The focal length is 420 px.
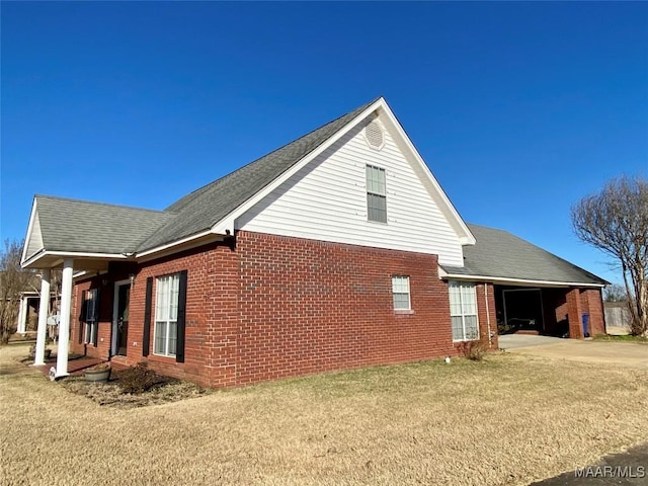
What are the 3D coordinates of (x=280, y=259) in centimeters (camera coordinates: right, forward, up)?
(-99, 966, -38)

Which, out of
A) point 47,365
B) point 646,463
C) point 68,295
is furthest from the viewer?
point 47,365

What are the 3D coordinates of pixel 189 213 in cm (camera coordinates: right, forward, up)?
(-399, 1253, 89)

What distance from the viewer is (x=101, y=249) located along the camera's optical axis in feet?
35.6

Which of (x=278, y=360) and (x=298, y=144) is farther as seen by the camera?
(x=298, y=144)

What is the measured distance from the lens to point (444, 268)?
545 inches

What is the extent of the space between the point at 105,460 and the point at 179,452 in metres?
0.76

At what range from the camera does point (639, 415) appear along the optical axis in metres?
6.38

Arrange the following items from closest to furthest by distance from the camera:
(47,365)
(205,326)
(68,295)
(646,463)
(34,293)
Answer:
1. (646,463)
2. (205,326)
3. (68,295)
4. (47,365)
5. (34,293)

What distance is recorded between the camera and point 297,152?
11578 millimetres

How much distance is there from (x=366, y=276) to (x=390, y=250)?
1.32m

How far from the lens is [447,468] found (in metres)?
4.28

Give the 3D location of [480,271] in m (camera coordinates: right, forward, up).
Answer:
(5.70, 15.37, -1.05)

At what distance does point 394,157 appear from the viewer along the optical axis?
1295cm

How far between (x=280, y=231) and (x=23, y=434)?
5.87 meters

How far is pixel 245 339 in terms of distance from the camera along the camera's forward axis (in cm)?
880

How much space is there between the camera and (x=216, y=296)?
334 inches

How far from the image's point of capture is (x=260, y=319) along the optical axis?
9.08 m

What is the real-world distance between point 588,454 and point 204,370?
21.6ft

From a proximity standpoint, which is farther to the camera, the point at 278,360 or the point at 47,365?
the point at 47,365

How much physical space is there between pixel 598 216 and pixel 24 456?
25.7 metres

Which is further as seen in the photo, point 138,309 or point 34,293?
point 34,293

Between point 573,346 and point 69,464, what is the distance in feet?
60.0
